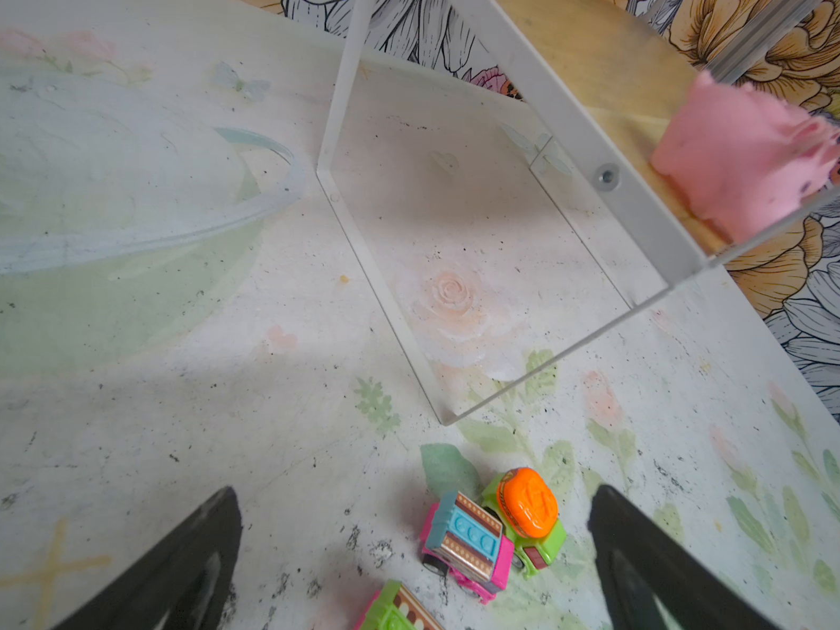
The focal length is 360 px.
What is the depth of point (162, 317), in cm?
18.4
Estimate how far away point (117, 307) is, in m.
0.18
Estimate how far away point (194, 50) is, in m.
0.29
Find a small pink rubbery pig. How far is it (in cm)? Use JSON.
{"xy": [746, 153], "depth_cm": 10.0}
